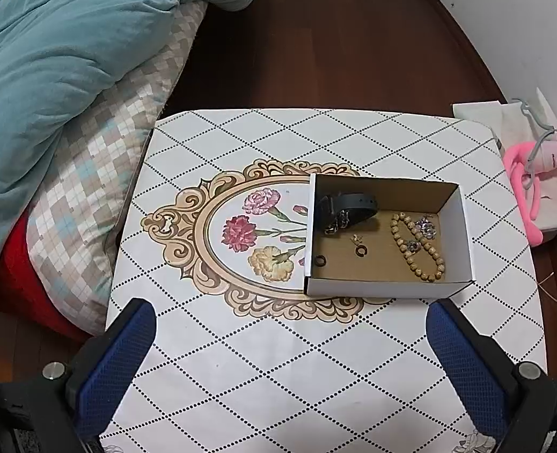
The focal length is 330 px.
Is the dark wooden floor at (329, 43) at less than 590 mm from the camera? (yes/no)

No.

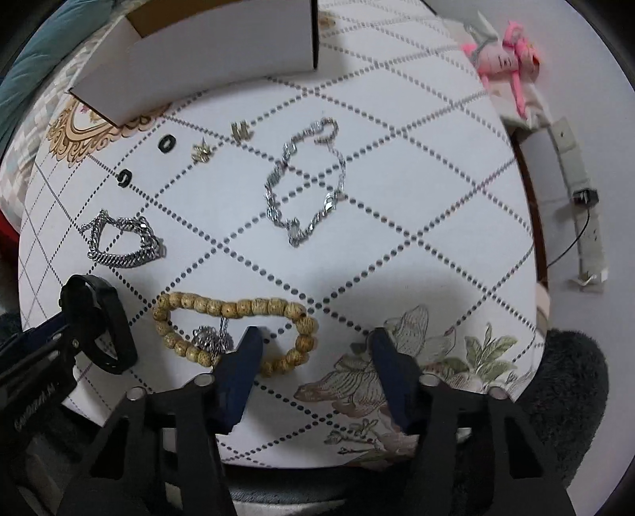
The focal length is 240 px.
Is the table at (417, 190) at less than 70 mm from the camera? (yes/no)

No.

